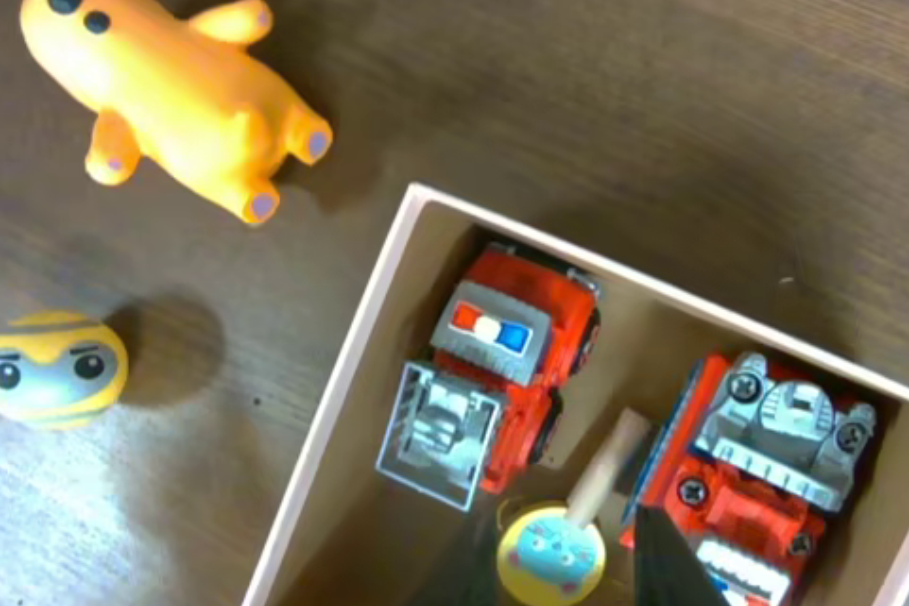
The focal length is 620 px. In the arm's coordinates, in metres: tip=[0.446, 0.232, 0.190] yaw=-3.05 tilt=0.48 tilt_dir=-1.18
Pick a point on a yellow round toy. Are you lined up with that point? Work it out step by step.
Yellow round toy: at (53, 359)
Where the gripper would land: (611, 403)
Offset right in the picture ≈ -0.258 m
Offset up in the picture ≈ 0.020 m
Picture right, in the arm's axes = (cos(yaw), sin(yaw)) = (cos(-3.05), sin(-3.05)) = (-0.996, -0.091)
Picture up, in the arm's axes = (-sin(yaw), cos(yaw)) = (0.091, -0.996)
Move = offset right · picture right + offset up · picture up = -0.258 · (-0.996, -0.091) + 0.020 · (0.091, -0.996) = (0.259, 0.004) m
Goal = tip + move = (0.446, 0.232) + (0.259, 0.004) = (0.705, 0.236) m
Distance to move = √(0.259² + 0.004²) = 0.259 m
Lined up (within 0.02 m)? 0.259 ≥ 0.02, so no
